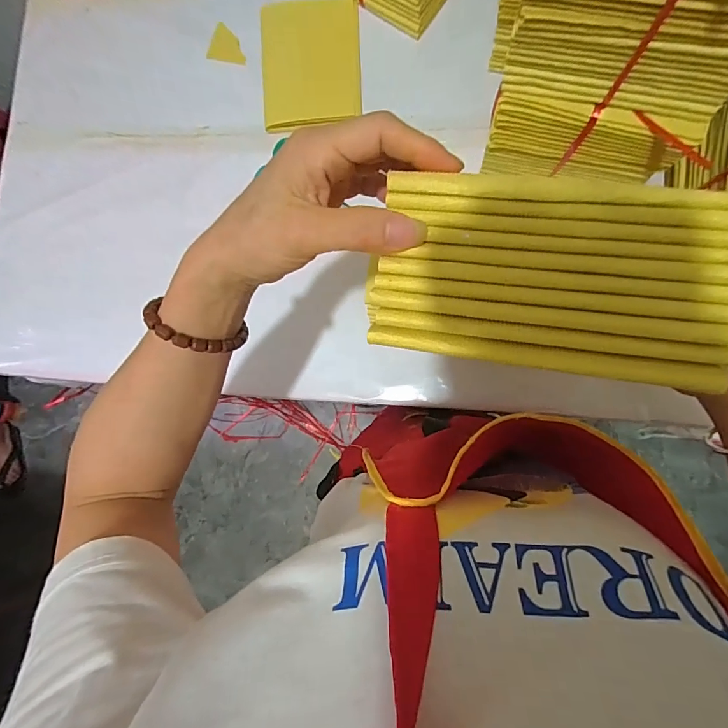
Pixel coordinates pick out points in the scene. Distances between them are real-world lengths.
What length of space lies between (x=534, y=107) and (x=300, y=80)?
309 mm

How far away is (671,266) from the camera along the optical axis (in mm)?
176

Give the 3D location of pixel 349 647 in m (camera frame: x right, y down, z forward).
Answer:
(-0.006, 0.115, 0.170)

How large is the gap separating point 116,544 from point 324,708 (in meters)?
0.139

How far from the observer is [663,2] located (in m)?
0.243

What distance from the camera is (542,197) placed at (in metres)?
0.184

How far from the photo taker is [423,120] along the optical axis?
0.611 metres

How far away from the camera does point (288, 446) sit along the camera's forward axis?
55.23 inches

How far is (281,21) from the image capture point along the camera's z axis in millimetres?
525

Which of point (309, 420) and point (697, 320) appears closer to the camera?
point (697, 320)

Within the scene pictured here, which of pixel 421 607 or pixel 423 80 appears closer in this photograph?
pixel 421 607

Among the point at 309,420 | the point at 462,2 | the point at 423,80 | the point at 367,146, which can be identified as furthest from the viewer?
the point at 309,420

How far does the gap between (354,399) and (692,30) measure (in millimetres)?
416

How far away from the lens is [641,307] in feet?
0.599

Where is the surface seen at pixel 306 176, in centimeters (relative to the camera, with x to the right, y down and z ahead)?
(-2.7, -8.7, 19.2)

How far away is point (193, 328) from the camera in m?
0.235

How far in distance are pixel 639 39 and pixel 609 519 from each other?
0.996ft

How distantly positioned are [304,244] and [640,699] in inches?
8.58

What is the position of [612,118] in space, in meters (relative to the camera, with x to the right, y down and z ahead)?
(0.205, -0.202, 0.342)

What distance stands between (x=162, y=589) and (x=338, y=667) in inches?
4.26

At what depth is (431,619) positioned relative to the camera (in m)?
0.173

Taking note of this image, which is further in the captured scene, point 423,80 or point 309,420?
point 309,420

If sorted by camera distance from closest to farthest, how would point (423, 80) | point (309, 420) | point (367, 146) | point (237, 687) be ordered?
point (237, 687) < point (367, 146) < point (423, 80) < point (309, 420)
